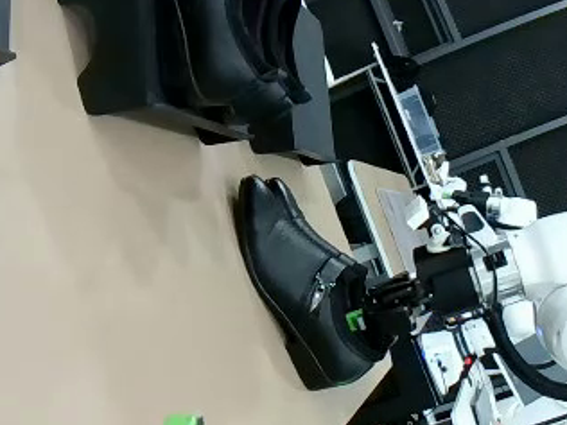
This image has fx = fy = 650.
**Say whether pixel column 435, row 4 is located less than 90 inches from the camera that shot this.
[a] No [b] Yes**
[a]

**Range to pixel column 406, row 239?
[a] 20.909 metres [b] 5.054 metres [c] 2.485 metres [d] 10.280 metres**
[c]

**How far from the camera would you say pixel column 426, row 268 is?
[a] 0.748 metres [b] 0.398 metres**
[a]

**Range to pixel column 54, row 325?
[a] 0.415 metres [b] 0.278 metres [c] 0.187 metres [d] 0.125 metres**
[a]

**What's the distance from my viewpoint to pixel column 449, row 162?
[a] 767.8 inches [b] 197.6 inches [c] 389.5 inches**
[b]

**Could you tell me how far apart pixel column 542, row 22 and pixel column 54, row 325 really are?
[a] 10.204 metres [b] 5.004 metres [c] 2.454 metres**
[b]

